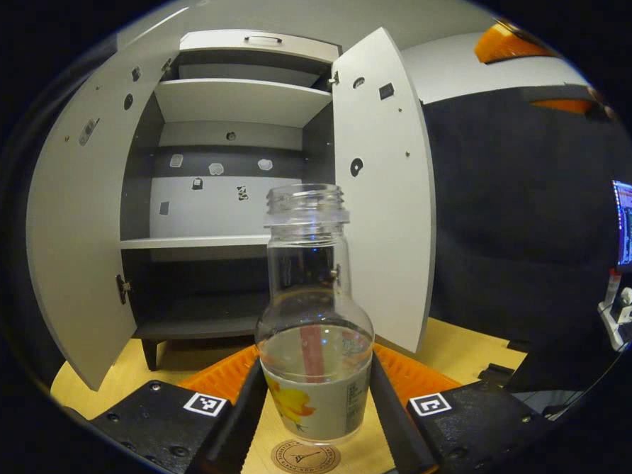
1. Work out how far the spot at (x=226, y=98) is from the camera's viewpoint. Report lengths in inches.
19 in
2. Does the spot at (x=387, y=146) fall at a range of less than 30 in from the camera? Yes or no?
yes
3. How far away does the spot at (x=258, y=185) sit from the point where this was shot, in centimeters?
69 cm
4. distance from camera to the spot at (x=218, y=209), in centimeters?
64 cm
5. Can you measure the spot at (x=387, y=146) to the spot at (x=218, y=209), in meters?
0.52 m
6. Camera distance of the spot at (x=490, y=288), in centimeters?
90 cm
